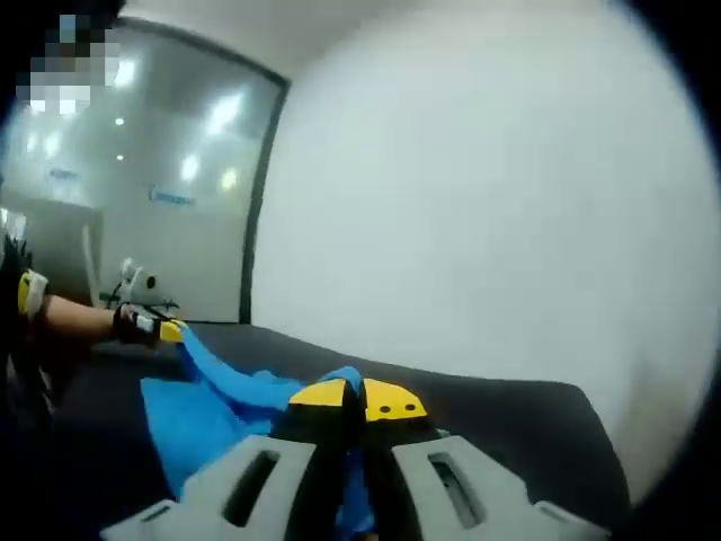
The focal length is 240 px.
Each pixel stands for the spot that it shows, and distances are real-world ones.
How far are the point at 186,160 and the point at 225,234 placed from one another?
1.422 feet

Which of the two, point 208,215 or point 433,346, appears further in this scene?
point 208,215

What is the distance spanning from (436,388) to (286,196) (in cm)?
95.5

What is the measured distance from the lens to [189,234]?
86.2 cm

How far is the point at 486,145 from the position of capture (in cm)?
49.4

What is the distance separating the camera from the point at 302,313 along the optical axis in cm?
85.0

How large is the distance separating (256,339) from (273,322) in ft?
0.779

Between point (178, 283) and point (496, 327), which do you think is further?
point (178, 283)

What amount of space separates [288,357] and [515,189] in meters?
0.699

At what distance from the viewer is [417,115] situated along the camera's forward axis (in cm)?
62.9

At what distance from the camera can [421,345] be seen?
561mm

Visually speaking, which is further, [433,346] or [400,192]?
[400,192]

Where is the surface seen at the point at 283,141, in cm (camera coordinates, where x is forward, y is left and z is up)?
(112.5, 42.3, 70.7)

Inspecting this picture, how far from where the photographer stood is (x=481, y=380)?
41.7 cm

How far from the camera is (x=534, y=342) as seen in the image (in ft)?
1.285

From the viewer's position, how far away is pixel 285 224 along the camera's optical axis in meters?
0.982

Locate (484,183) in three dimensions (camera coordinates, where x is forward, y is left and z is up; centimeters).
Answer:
(49.7, -30.6, 21.2)

